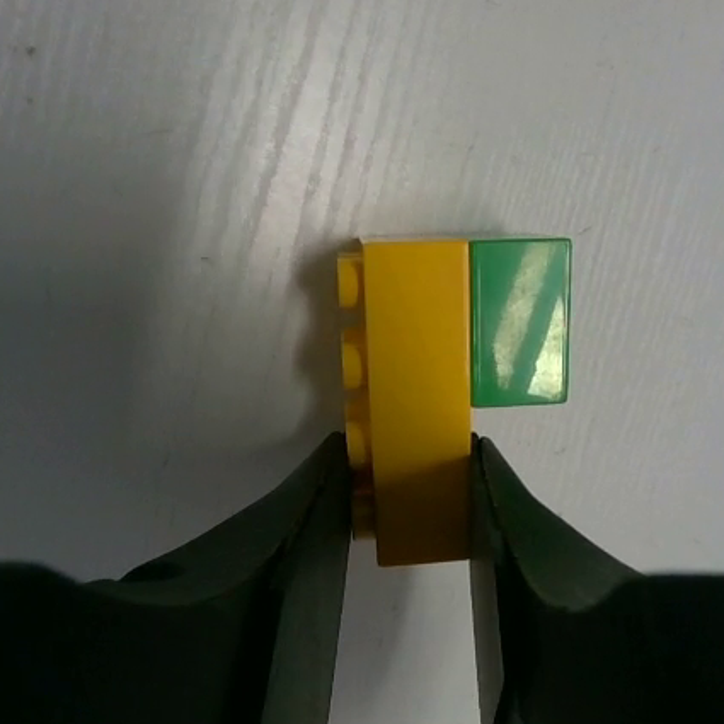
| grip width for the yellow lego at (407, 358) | 2.3cm. |
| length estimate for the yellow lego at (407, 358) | 6.2cm. |
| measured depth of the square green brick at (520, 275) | 12.4cm. |
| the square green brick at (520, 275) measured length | 3.1cm. |
